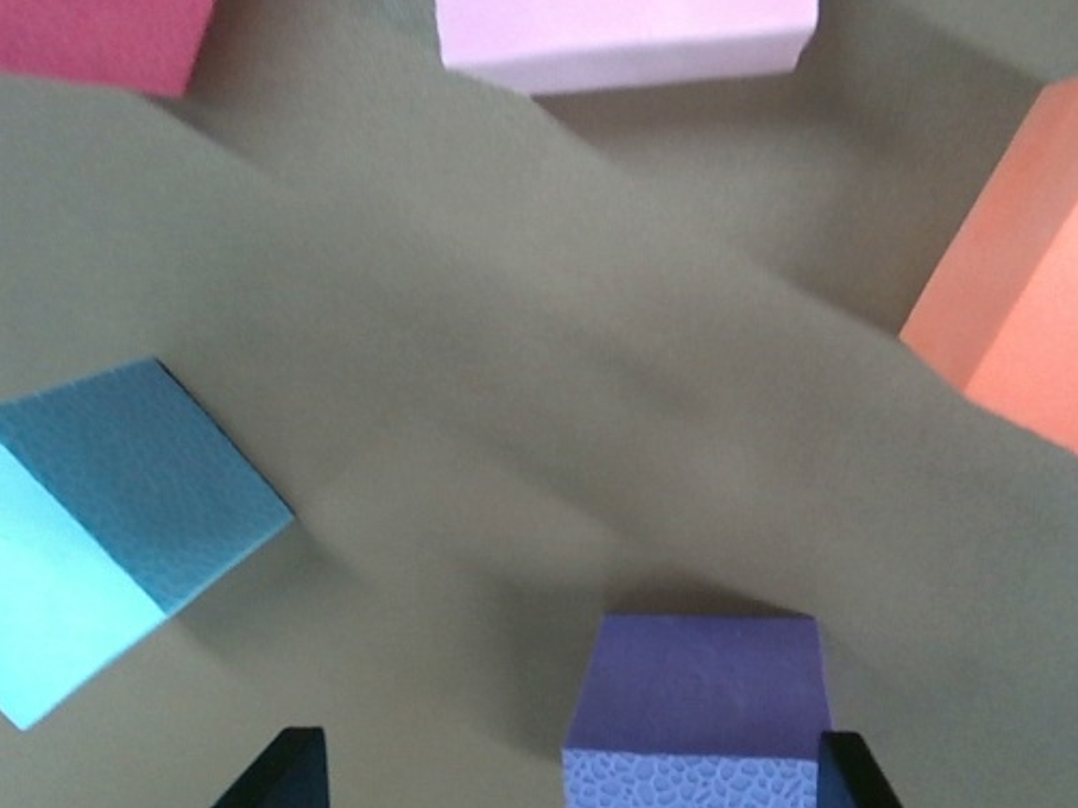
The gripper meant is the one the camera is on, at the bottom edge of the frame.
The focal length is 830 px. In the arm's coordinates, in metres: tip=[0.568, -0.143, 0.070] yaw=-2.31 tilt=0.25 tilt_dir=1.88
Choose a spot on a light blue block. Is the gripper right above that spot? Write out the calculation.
Light blue block: at (93, 530)
Going straight down, the gripper lands at: (620, 602)
Gap right in the picture: about -0.111 m
Gap up in the picture: about 0.041 m
Picture right, in the arm's axes = (cos(yaw), sin(yaw)) = (cos(-2.31), sin(-2.31)) = (-0.674, -0.739)
Picture up, in the arm's axes = (-sin(yaw), cos(yaw)) = (0.739, -0.674)
Move = gap right * picture right + gap up * picture up = -0.111 * (-0.674, -0.739) + 0.041 * (0.739, -0.674) = (0.105, 0.054) m
Target = tip + move = (0.568, -0.143) + (0.105, 0.054) = (0.673, -0.089) m
Length of the move = sqrt(0.105^2 + 0.054^2) = 0.118 m
Lined up (within 0.02 m)? 0.118 >= 0.02, so no
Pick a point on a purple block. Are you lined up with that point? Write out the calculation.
Purple block: at (697, 796)
Going straight down, the gripper lands at: (620, 602)
Gap right in the picture: about 0.025 m
Gap up in the picture: about -0.015 m
Picture right, in the arm's axes = (cos(yaw), sin(yaw)) = (cos(-2.31), sin(-2.31)) = (-0.674, -0.739)
Picture up, in the arm's axes = (-sin(yaw), cos(yaw)) = (0.739, -0.674)
Move = gap right * picture right + gap up * picture up = 0.025 * (-0.674, -0.739) + (-0.015) * (0.739, -0.674) = (-0.028, -0.008) m
Target = tip + move = (0.568, -0.143) + (-0.028, -0.008) = (0.540, -0.151) m
Length of the move = sqrt((-0.028)^2 + (-0.008)^2) = 0.029 m
Lined up (within 0.02 m)? 0.029 >= 0.02, so no
